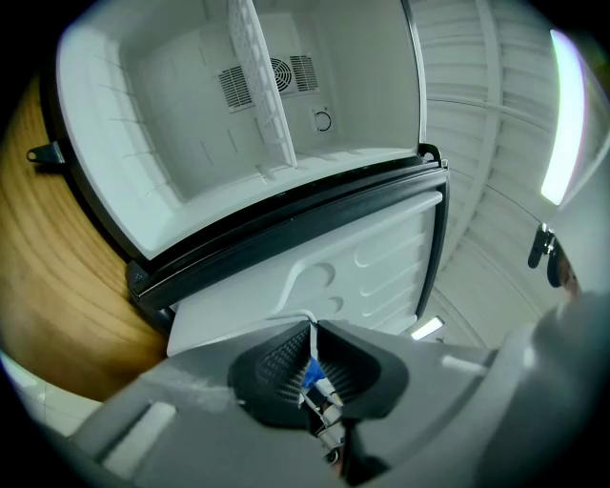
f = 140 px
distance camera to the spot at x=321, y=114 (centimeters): 26.5
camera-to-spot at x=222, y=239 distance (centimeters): 11.4
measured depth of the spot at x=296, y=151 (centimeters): 29.8
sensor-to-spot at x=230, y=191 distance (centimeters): 16.0
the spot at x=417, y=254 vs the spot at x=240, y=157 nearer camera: spot at x=417, y=254
